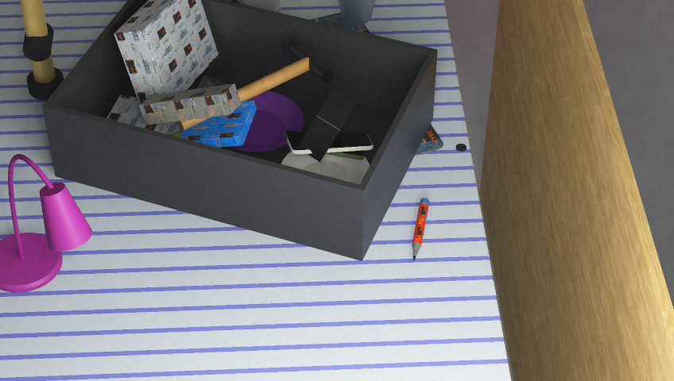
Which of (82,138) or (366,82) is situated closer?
(82,138)

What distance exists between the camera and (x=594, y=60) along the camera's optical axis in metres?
2.503

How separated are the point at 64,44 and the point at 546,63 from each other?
3.234ft

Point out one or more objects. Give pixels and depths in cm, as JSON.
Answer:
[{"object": "box", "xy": [166, 46], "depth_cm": 258.5}]

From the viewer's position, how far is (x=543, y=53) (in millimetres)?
2933

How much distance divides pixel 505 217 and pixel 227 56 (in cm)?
101.4

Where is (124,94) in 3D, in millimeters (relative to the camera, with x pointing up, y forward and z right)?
(187, 2761, -415)

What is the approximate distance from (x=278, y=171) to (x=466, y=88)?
77.15 inches

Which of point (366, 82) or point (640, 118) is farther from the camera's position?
point (640, 118)

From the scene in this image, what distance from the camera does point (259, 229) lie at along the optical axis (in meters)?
2.491

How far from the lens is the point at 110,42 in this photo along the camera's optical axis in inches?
104.45

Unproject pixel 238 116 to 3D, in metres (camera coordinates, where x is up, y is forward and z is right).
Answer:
(0.132, 2.512, -0.174)

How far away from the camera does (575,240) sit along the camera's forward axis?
105.32 inches

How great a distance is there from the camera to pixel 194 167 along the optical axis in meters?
2.442

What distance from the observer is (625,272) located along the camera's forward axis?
2285 mm

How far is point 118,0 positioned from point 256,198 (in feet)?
2.498

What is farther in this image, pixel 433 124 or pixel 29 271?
pixel 433 124

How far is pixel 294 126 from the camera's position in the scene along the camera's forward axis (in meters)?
2.674
